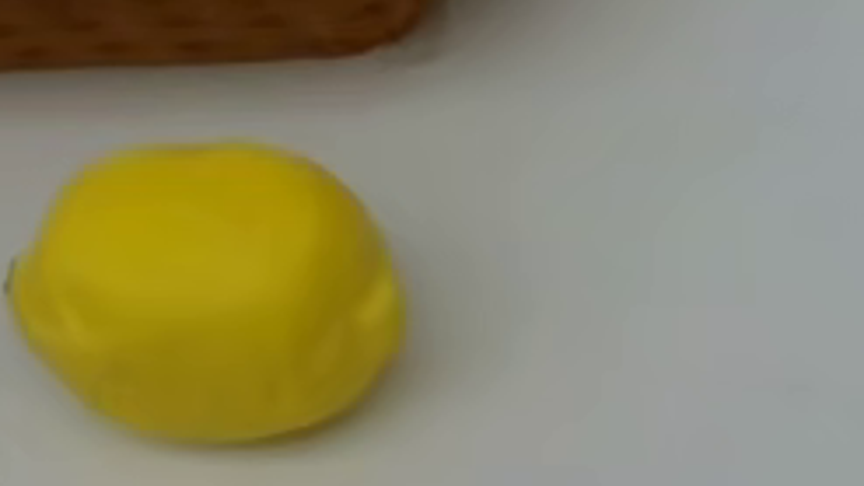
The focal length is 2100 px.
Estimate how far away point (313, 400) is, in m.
0.452
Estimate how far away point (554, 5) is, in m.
0.559
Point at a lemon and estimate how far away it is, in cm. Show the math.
Position in the image: (208, 291)
Edges: (8, 293), (400, 293)
Apparent size = 400 - 8 = 392 px
Physical size: about 8.5 cm
Depth = focal length * physical size / apparent size = 2100 * 8.5 / 392 = 45.5 cm
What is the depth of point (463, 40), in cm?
55.4
